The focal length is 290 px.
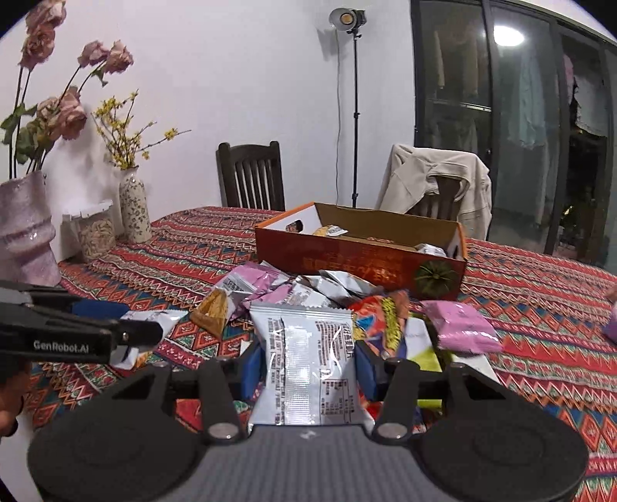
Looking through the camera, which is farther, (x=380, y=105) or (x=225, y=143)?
(x=380, y=105)

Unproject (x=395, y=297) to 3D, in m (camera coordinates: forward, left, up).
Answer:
(0.276, -0.085, -0.018)

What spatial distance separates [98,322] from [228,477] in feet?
0.437

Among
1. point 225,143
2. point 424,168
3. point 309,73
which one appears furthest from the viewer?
point 309,73

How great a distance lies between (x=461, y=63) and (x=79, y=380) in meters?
2.485

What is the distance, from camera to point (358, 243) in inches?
14.78

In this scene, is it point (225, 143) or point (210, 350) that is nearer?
point (210, 350)

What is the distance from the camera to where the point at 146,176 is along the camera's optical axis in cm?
70.8

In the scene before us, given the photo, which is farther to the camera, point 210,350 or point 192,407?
point 210,350

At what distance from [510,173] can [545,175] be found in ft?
1.186

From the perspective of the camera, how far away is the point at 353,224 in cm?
59.4

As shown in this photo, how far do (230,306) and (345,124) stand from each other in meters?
1.706

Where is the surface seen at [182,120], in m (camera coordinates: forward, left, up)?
(0.758, 0.414, 0.514)

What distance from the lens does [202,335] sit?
0.303m

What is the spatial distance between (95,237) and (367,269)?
575 mm

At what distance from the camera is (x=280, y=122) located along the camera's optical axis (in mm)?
1231

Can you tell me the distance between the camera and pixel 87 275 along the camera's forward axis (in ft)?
1.470

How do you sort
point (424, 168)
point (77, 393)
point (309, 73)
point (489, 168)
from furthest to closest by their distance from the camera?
point (489, 168), point (309, 73), point (424, 168), point (77, 393)

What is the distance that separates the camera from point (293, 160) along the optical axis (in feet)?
4.575

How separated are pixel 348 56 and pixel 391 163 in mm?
949

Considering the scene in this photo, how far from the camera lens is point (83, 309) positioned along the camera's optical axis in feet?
0.586

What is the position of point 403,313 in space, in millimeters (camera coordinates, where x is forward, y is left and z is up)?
(251, -86, -31)

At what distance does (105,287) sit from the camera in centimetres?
40.0
